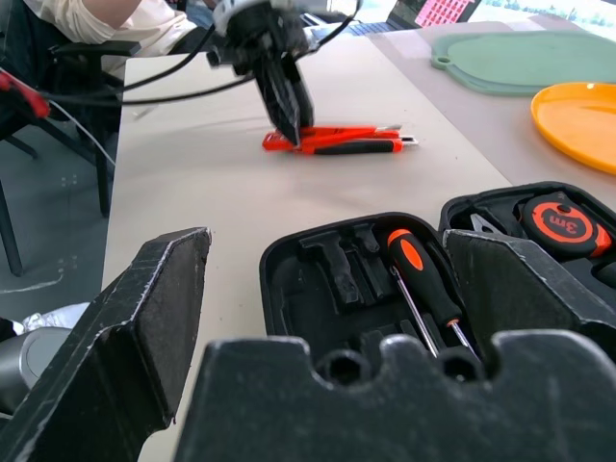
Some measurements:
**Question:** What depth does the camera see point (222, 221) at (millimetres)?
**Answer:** approximately 343 millimetres

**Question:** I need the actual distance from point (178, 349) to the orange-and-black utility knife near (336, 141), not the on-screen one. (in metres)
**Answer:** approximately 0.35 metres

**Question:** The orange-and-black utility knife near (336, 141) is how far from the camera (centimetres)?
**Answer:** approximately 40 centimetres

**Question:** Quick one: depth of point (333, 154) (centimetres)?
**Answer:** approximately 41 centimetres

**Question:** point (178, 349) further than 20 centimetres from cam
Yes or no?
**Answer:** no

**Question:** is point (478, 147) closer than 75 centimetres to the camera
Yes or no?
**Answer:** yes

